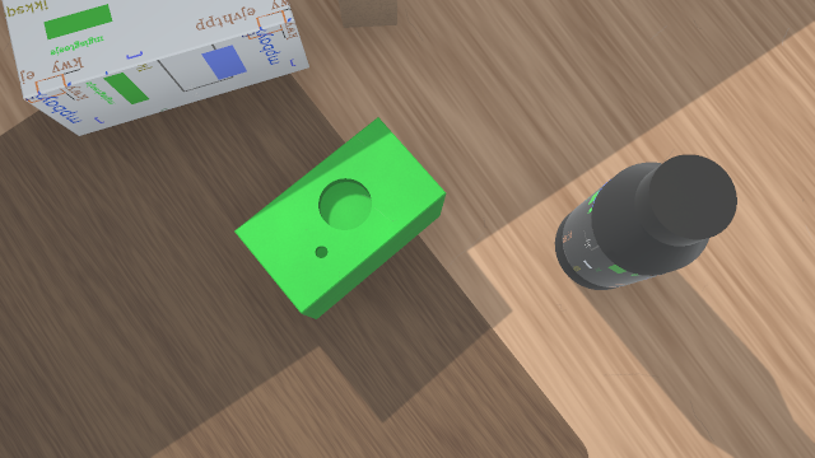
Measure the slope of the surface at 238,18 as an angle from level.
Approximately 0 degrees.
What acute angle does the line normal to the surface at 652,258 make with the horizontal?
Approximately 24 degrees.
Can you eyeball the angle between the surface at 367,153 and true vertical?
Approximately 90 degrees.
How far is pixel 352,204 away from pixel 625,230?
Approximately 114 mm.
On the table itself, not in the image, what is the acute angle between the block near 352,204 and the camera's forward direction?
Approximately 47 degrees.
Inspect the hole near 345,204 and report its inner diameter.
Approximately 23 mm.
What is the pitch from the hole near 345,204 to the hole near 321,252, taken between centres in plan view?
Approximately 23 mm.
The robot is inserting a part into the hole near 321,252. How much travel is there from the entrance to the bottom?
Approximately 4 mm.
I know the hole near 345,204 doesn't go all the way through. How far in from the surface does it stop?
Approximately 6 mm.
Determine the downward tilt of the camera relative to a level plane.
Approximately 79 degrees.
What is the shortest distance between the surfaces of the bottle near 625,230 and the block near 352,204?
Approximately 59 mm.
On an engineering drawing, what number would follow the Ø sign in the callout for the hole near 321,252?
Approximately 5 mm.
